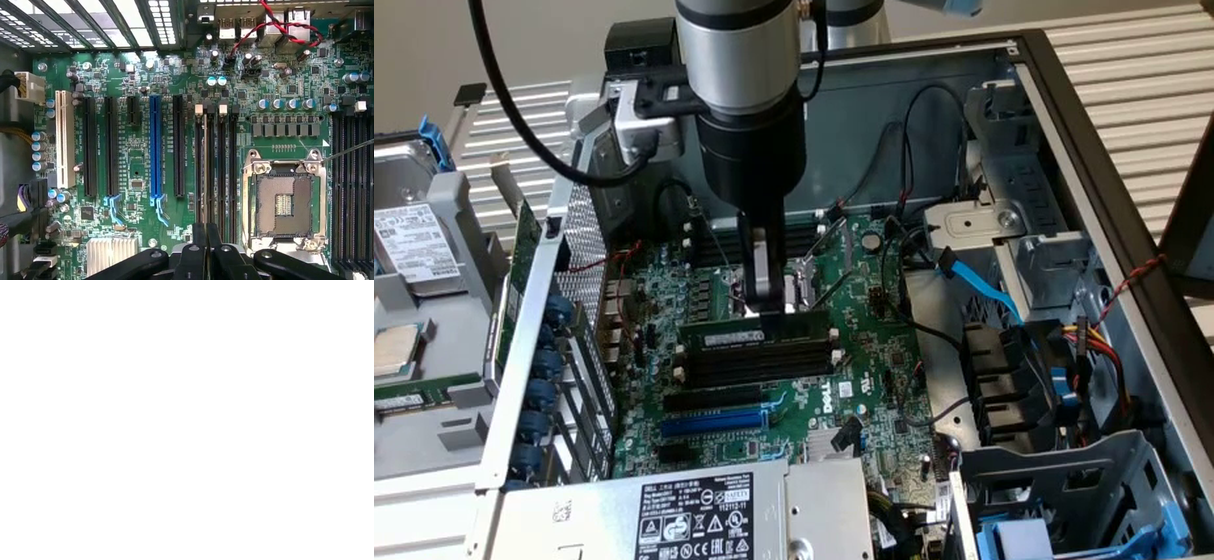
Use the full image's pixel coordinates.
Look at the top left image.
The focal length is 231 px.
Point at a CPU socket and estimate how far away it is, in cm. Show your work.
Location: (284, 203)
Edge pixels: (242, 201), (325, 200)
Size in the image = √((325 - 242)² + (201 - 200)²) = 83 px
Real size ≈ 7.7 cm
Distance from the camera = focal length · real size / size in the image = 231 · 7.7 / 83 = 21.4 cm
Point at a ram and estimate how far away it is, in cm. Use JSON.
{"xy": [205, 174], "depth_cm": 21.0}
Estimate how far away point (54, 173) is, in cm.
21.4
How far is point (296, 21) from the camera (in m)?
0.176
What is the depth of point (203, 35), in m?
0.208
